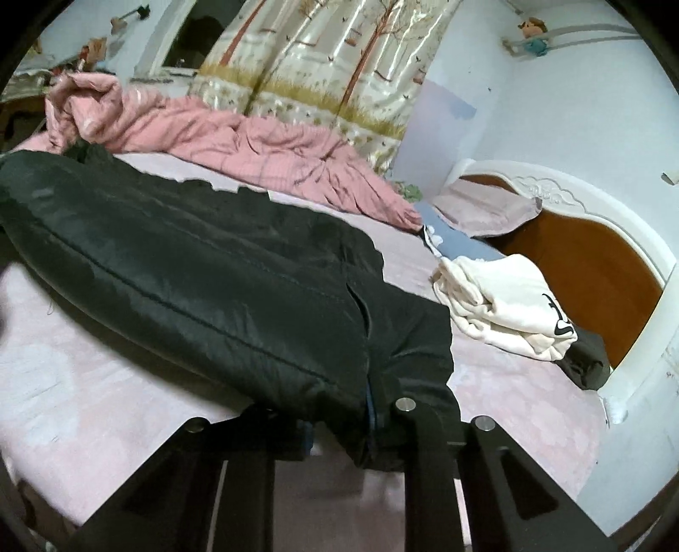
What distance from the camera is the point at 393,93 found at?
3.545 feet

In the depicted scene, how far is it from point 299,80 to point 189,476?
142.5 cm

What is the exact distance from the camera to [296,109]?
1.063 meters

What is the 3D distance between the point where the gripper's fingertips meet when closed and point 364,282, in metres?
0.078

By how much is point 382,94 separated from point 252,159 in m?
0.912

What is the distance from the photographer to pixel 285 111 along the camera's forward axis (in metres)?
1.077

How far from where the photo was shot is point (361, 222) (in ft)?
2.187

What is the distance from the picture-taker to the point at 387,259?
508mm

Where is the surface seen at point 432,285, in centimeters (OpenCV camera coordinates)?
(18.5, -0.2, 49.1)

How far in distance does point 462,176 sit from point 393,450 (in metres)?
1.602

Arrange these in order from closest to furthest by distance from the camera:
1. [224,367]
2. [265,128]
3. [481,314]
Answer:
1. [224,367]
2. [481,314]
3. [265,128]

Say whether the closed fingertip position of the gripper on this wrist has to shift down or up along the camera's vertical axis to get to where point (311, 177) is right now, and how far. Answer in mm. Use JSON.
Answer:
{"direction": "up", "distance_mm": 334}

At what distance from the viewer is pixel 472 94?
1.134 meters

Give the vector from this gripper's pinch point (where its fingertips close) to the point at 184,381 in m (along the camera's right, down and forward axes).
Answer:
(-0.095, 0.022, 0.002)

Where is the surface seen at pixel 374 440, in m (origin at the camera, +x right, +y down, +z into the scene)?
(0.010, 0.043, 0.064)

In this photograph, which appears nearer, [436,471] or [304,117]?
[436,471]

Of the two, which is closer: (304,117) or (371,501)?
(371,501)

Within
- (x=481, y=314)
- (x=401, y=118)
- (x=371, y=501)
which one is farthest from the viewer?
(x=401, y=118)

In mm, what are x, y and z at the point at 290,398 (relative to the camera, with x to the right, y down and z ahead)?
(-17, 39, 83)

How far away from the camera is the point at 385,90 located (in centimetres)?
106.3

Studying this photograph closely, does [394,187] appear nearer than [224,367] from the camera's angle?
No

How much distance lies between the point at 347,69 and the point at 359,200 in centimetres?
89.7

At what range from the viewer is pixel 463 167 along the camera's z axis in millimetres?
1322

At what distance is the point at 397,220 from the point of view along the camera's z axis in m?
0.728

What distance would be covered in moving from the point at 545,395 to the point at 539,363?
0.110m

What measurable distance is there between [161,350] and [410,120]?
62.12 inches

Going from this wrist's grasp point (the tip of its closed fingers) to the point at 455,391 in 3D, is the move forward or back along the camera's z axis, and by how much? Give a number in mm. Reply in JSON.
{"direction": "forward", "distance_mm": 88}
